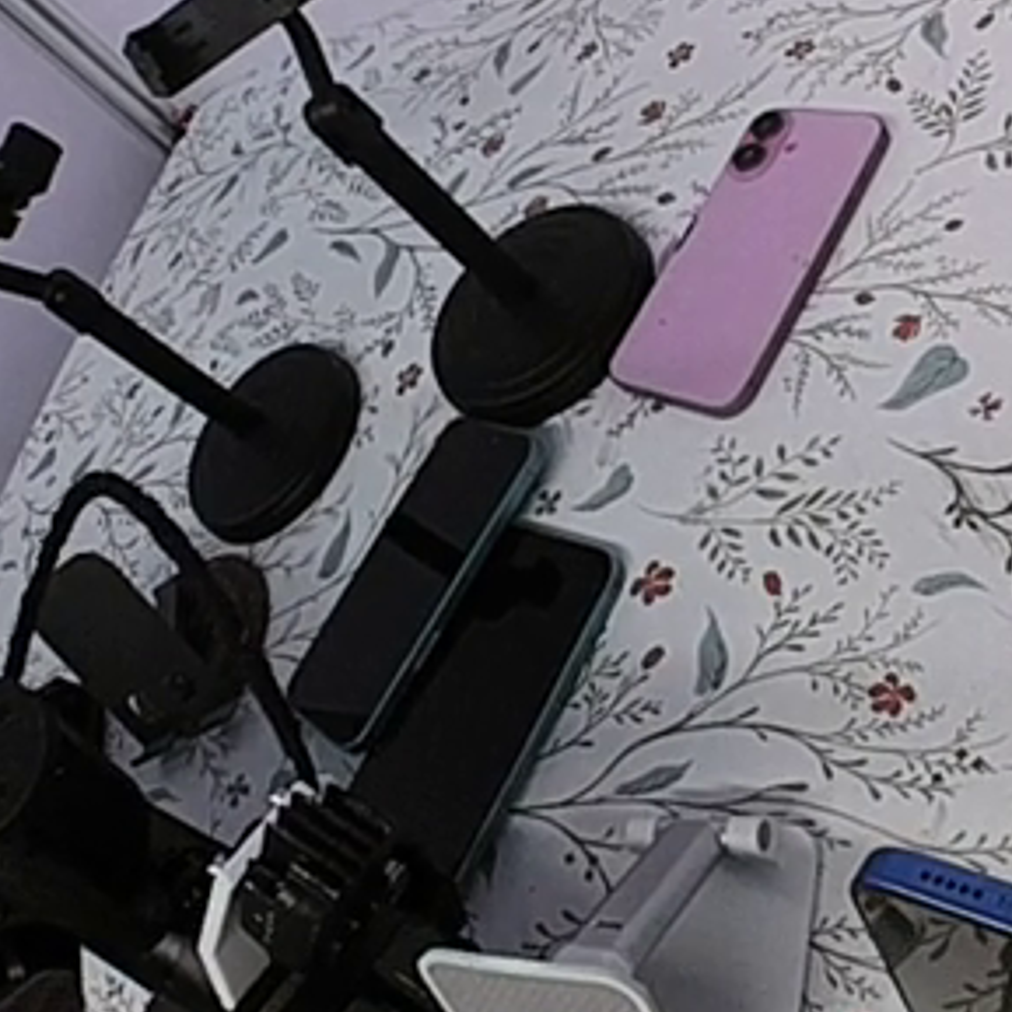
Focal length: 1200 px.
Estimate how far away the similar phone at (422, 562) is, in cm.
48.8
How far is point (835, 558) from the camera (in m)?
0.385
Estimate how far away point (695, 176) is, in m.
0.528
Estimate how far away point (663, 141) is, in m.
0.554
